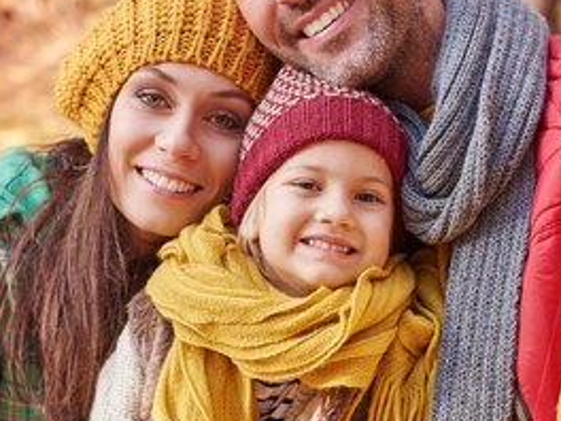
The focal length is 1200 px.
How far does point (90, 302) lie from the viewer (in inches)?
98.0

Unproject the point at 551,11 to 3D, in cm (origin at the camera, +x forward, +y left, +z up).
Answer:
(887, -198, 145)

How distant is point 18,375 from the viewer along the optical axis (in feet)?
8.63

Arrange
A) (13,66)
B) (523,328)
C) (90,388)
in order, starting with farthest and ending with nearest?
1. (13,66)
2. (90,388)
3. (523,328)

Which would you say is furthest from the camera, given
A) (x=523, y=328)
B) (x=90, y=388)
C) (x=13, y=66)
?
(x=13, y=66)

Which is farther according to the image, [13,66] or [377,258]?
[13,66]

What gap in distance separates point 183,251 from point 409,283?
0.45 meters

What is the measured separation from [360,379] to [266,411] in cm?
25

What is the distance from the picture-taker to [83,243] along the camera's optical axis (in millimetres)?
2552

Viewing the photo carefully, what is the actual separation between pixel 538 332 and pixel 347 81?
0.62m

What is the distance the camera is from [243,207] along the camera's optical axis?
235 cm

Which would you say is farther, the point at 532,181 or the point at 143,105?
the point at 143,105

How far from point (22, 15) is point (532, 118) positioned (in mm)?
7116

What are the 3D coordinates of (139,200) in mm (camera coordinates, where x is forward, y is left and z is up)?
(2511, 296, 20)

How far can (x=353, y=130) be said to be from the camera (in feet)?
7.13

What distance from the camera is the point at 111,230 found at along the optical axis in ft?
8.43

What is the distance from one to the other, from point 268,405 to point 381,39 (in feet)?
2.41

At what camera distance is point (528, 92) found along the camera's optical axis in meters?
2.12

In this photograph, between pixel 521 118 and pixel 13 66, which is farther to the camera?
pixel 13 66

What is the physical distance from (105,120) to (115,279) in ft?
1.17

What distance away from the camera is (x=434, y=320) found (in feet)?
7.13

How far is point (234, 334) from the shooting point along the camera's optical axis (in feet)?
6.94

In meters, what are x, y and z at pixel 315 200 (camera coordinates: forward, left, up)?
(2.17, -0.06, 0.02)
